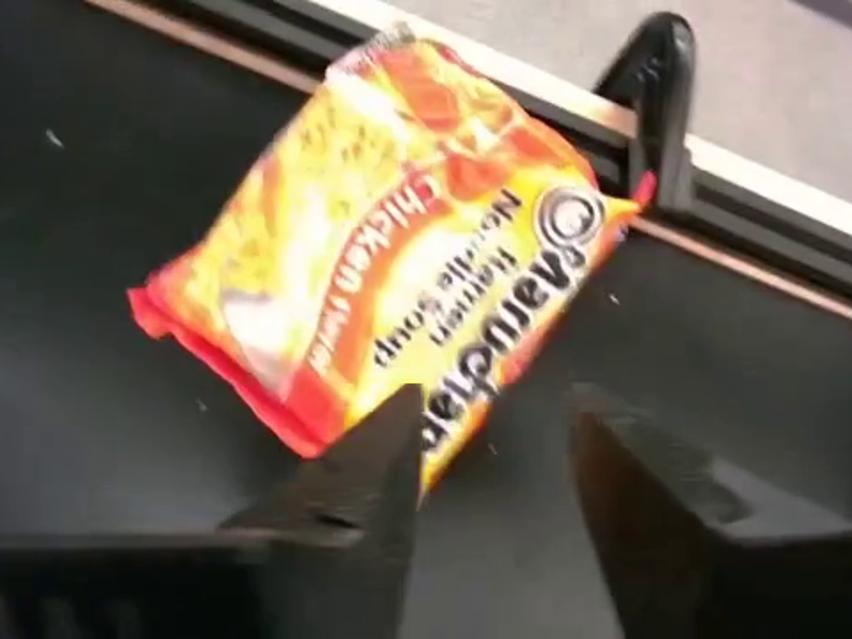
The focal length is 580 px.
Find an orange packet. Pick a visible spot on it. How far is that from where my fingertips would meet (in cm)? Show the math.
Where the fingertips would meet: at (510, 416), depth ≈ 10.9 cm
Orange packet: at (378, 293), depth ≈ 18.3 cm
Ahead = object depth - fingertip depth = 18.3 - 10.9 = 7.4 cm
Right of the fingertips ≈ -3.4 cm
Down from the fingertips ≈ -2.6 cm
Distance = sqrt(ahead^2 + right^2 + down^2) = sqrt(7.4^2 + (-3.4)^2 + (-2.6)^2) = 8.5 cm
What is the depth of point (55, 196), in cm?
21.0
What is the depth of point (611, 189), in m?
0.224
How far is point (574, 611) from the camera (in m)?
0.208
